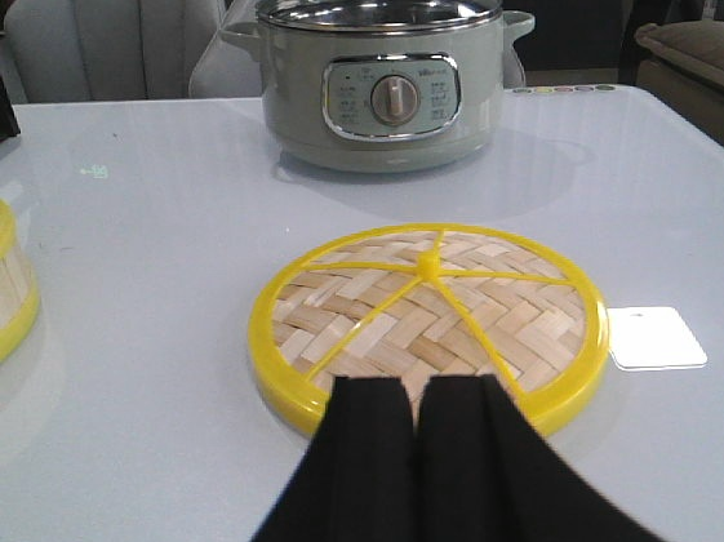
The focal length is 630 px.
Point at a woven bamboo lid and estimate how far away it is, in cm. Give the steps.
Location: (411, 302)
Endpoints: (249, 327), (607, 329)
Apparent size = sqrt((607 - 249)**2 + (329 - 327)**2) = 358 px
True size ~ 21.1 cm
Distance = focal length * true size / apparent size = 630 * 21.1 / 358 = 37.1 cm
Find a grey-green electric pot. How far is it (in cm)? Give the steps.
Location: (380, 60)
Endpoints: (255, 22), (498, 115)
Apparent size = sqrt((498 - 255)**2 + (115 - 22)**2) = 260 px
True size ~ 24.2 cm
Distance = focal length * true size / apparent size = 630 * 24.2 / 260 = 58.6 cm
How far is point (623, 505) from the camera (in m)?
0.293
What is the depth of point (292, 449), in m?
0.324
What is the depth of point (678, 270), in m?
0.464
